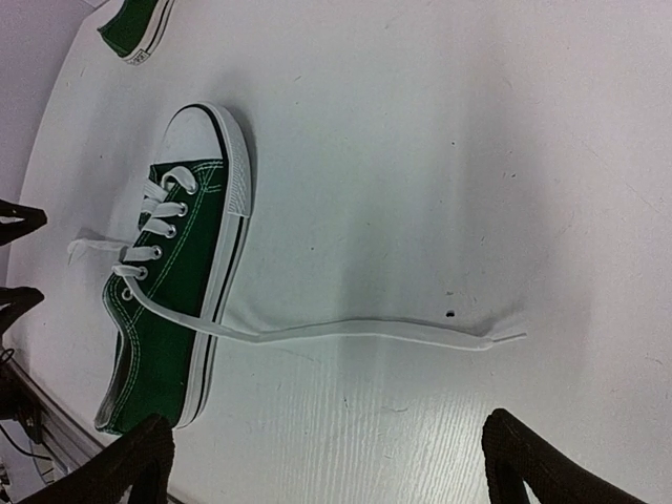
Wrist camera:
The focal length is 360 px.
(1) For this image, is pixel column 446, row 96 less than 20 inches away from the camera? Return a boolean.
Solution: True
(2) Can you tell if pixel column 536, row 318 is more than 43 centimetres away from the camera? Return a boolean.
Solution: False
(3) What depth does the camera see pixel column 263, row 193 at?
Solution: 25.8 centimetres
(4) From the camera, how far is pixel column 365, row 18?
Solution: 24.6 centimetres
